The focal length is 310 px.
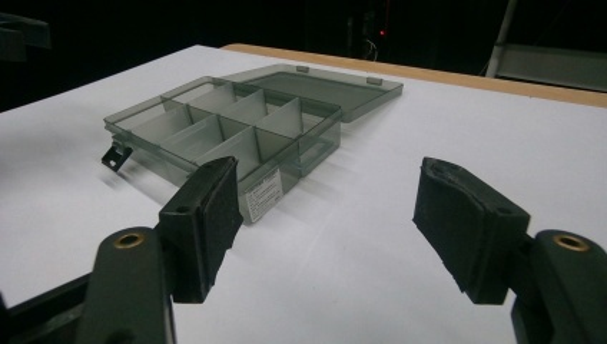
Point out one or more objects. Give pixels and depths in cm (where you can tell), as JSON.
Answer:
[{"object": "box", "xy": [228, 132]}, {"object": "white label", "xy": [264, 195], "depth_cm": 22.5}]

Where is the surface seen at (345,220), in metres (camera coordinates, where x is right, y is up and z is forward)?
(0.031, -0.034, 0.223)

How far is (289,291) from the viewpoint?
7.16 inches

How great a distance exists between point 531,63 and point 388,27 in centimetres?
71.2

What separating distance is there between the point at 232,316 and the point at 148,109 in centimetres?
25.1

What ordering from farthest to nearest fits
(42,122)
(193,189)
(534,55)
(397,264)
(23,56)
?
(534,55) → (42,122) → (23,56) → (397,264) → (193,189)

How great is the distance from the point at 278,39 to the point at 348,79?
4.133ft

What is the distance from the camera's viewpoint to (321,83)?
1.387ft

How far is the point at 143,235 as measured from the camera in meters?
0.068

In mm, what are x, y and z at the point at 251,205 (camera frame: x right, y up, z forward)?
(-36, -23, 215)

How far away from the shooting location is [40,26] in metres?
0.289

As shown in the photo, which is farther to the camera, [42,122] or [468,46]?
[468,46]

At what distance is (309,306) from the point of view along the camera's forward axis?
17.4cm

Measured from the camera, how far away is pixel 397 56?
5.649ft

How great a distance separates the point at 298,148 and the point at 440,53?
159.1 cm

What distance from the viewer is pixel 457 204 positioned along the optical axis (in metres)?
0.080

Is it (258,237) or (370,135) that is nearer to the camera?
(258,237)

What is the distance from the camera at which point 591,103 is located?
1.161 feet
